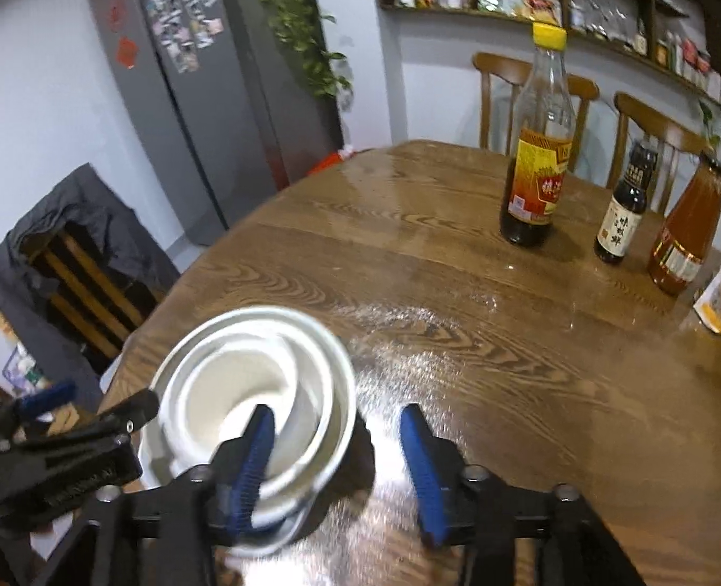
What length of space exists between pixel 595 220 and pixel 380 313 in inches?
14.05

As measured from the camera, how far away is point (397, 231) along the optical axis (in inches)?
14.76

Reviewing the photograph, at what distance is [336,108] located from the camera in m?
1.27

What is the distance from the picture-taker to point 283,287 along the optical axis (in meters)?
0.33

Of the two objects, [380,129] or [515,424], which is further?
[380,129]

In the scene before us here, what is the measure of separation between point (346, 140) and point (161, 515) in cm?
150.6

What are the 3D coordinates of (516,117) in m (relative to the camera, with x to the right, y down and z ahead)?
(0.150, -0.172, 0.253)

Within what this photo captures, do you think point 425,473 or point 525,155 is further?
point 525,155

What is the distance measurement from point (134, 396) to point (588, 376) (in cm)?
34.1

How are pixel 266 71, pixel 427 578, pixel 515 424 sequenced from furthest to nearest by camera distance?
pixel 266 71 > pixel 515 424 > pixel 427 578

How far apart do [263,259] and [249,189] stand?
0.98 meters

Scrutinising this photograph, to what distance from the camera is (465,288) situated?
30.6 cm

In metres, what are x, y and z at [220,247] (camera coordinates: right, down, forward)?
(-0.183, -0.063, 0.397)

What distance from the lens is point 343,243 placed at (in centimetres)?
36.8

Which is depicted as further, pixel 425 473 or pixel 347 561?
pixel 347 561

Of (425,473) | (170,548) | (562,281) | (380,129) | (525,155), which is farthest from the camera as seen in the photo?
(380,129)

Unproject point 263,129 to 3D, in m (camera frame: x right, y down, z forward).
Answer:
(-0.322, -0.577, 0.990)

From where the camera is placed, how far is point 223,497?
68 mm

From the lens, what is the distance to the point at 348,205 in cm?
42.3

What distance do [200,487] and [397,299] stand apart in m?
0.25

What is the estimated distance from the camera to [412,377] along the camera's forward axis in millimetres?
249

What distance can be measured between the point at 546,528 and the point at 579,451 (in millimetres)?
185

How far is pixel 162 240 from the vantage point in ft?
5.30
